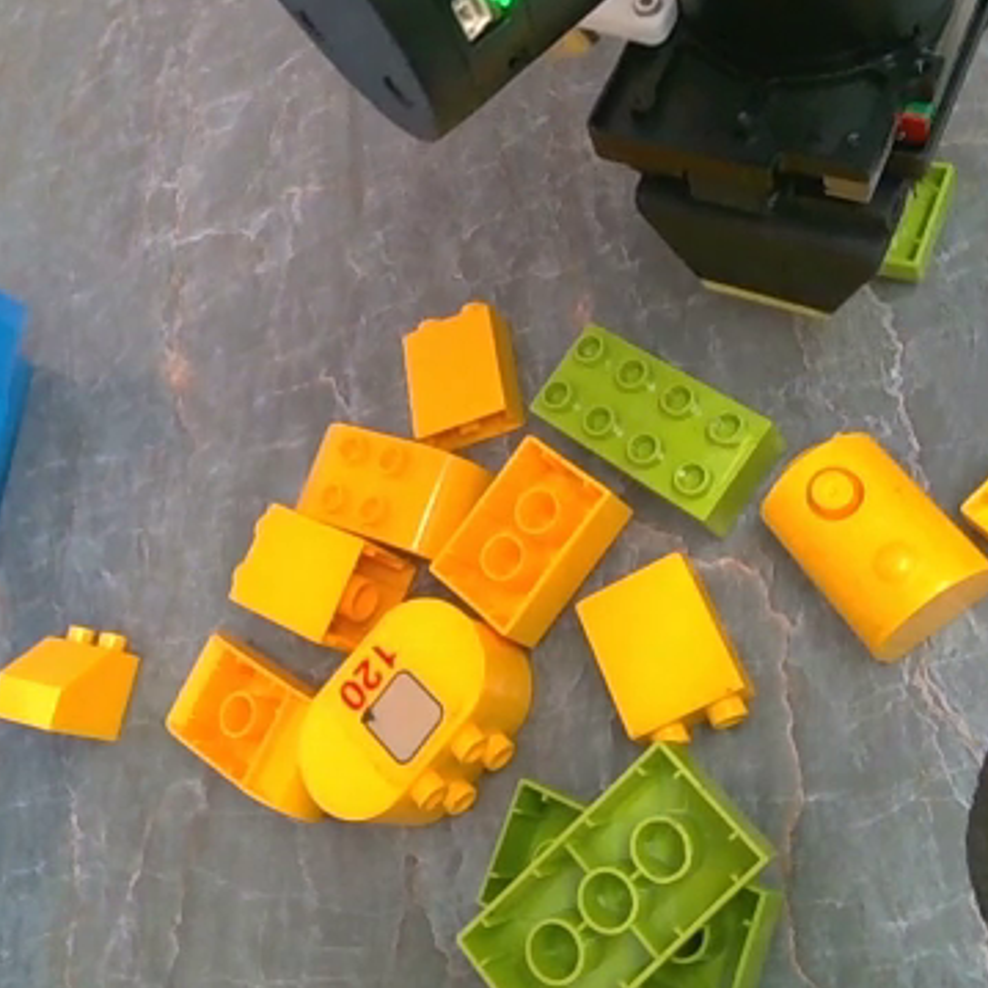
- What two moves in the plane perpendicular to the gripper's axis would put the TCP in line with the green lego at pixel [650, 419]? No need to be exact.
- Shift 2 in to the right and 3 in down.
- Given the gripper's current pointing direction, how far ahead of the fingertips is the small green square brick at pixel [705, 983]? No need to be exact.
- I'd say 3 in.
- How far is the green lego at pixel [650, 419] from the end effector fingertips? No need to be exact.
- About 8 in.
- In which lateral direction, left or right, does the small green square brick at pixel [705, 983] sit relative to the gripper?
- right
